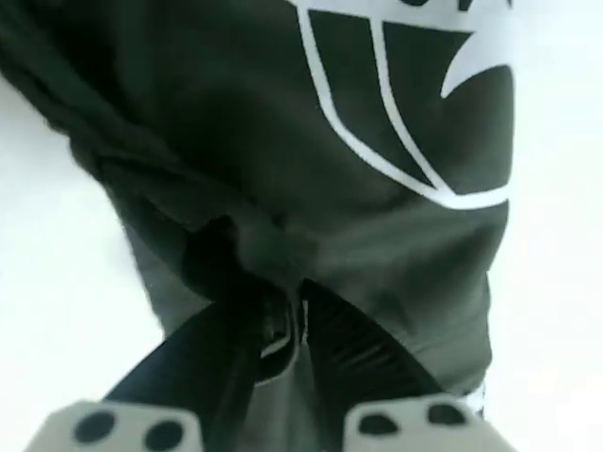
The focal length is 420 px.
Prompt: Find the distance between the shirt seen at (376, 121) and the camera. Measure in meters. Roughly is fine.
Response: 0.13 meters.

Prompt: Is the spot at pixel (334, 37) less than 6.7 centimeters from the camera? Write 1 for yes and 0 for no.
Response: 0

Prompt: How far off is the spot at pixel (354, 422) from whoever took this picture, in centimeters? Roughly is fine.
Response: 7 centimeters.

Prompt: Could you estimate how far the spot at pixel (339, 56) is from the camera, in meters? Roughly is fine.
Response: 0.12 meters.

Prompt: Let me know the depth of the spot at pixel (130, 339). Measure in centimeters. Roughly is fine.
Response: 17 centimeters.

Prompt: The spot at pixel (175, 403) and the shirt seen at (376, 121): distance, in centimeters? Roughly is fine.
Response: 9 centimeters.

